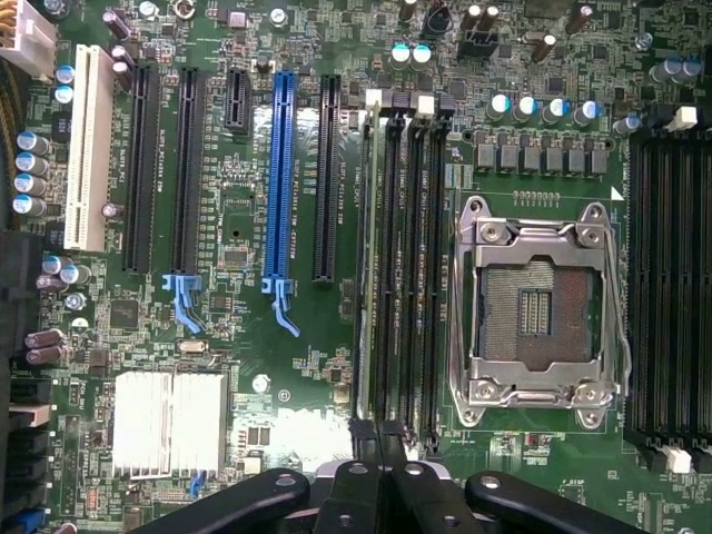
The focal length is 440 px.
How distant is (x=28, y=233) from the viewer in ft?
0.594

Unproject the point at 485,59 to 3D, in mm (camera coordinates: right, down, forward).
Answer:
(60, -99, 202)

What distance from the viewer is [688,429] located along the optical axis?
19.6cm

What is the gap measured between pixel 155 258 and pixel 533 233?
168 mm

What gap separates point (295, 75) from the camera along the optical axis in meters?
0.193

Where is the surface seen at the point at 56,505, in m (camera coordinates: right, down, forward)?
(-0.130, 0.102, 0.188)

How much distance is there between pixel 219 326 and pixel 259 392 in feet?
0.111

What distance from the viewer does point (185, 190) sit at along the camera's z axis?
0.191m

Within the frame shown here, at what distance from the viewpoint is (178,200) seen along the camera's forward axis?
18.9 centimetres

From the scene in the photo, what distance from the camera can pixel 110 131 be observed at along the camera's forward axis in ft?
0.631

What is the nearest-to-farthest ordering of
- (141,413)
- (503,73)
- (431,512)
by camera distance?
(431,512)
(141,413)
(503,73)

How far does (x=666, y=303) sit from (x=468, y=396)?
101 millimetres

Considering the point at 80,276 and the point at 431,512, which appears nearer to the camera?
the point at 431,512

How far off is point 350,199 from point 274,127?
0.149 feet

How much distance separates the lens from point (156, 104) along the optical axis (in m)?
0.194

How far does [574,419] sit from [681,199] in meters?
0.113

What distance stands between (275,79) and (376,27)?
0.178ft

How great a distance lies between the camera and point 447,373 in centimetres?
19.5

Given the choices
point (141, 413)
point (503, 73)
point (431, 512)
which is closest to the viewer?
point (431, 512)

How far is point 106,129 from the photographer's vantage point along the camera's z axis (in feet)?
0.620

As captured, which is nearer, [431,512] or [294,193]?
[431,512]

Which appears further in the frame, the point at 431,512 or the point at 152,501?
the point at 152,501

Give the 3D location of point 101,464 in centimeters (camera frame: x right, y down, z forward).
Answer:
(-11.1, 8.4, 19.0)
